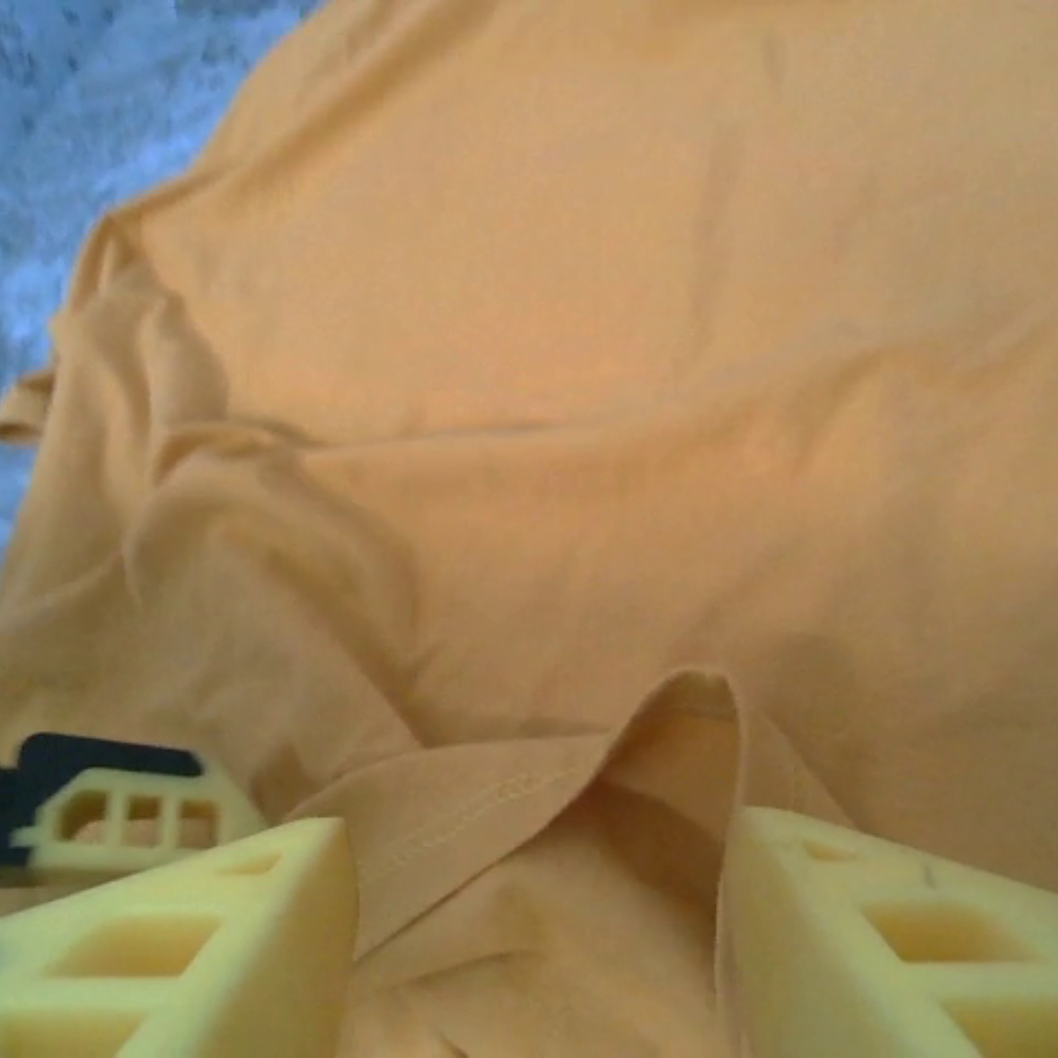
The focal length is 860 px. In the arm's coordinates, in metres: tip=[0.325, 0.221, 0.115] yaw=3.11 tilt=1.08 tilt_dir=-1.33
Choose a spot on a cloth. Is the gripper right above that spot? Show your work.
Cloth: pixel (613, 419)
Where the gripper would land: (769, 948)
Gap right in the image ~ -0.020 m
Gap up in the image ~ 0.135 m
Image right, in the arm's axes = (cos(yaw), sin(yaw)) = (cos(3.11), sin(3.11)) = (-1.000, 0.032)
Image up, in the arm's axes = (-sin(yaw), cos(yaw)) = (-0.032, -1.000)
Move = gap right * image right + gap up * image up = -0.020 * (-1.000, 0.032) + 0.135 * (-0.032, -1.000) = (0.016, -0.136) m
New position = tip + move = (0.325, 0.221) + (0.016, -0.136) = (0.341, 0.085) m
Distance to move = sqrt(0.016**2 + (-0.136)**2) = 0.137 m
Lined up (within 0.02 m)? 0.137 >= 0.02, so no
